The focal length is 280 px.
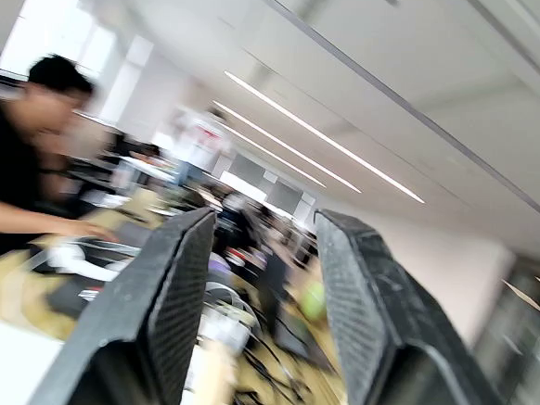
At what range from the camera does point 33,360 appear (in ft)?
1.304

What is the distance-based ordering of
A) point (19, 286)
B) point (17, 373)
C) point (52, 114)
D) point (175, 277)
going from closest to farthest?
point (175, 277) < point (17, 373) < point (19, 286) < point (52, 114)

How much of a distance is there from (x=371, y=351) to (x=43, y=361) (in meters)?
0.539

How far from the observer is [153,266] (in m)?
0.063

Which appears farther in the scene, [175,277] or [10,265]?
[10,265]

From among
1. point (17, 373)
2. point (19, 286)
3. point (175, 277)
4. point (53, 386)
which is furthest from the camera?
point (19, 286)

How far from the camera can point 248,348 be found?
0.760m

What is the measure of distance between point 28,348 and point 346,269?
1.814ft

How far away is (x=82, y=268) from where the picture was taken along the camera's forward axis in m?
0.625

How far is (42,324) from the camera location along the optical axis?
0.472 meters

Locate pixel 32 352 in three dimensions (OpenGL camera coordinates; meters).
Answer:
(-0.355, -0.226, -0.409)

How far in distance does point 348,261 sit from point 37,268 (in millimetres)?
760

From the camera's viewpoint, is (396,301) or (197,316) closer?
(396,301)

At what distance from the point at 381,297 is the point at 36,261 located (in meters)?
0.796

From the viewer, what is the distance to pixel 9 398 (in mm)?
331

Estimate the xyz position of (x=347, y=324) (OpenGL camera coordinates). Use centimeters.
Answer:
(1.9, -3.1, -7.0)

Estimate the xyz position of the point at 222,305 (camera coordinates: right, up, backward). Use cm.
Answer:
(-12.4, -26.6, -71.6)

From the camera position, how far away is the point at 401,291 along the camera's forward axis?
5.9cm

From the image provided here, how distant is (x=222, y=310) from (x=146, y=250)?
0.696 meters

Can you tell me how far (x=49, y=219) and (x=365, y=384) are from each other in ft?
3.374

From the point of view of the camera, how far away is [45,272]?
0.608m

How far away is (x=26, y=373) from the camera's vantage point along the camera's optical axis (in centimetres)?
37.3

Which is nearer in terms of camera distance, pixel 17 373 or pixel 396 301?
pixel 396 301
